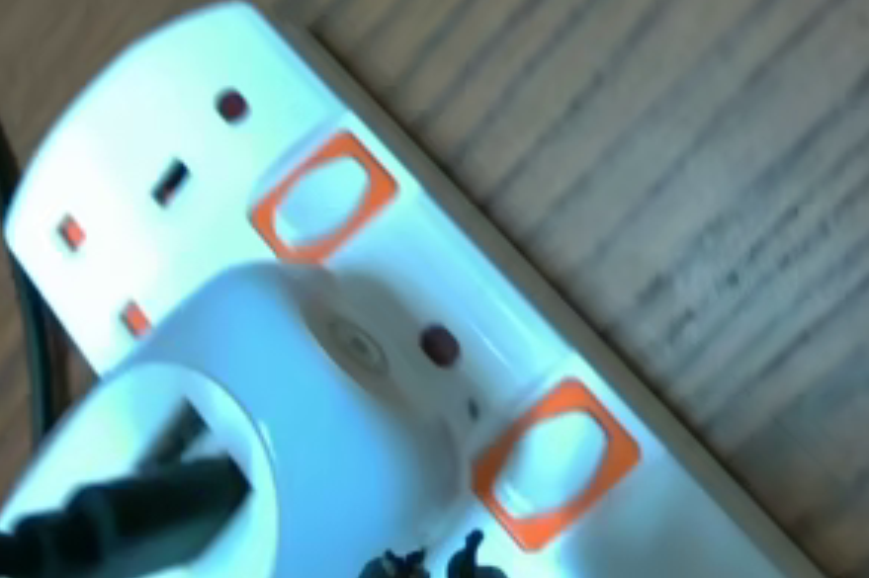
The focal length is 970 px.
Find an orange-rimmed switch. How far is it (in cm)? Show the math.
Pixel: (562, 454)
Opposite edges: (496, 516), (610, 412)
Apparent size = sqrt((610 - 496)^2 + (516 - 412)^2) = 154 px
True size ≈ 2.2 cm
Depth = focal length * true size / apparent size = 970 * 2.2 / 154 = 13.9 cm
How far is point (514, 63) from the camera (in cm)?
16.5
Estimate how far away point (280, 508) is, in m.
0.110
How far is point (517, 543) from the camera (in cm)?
13.3
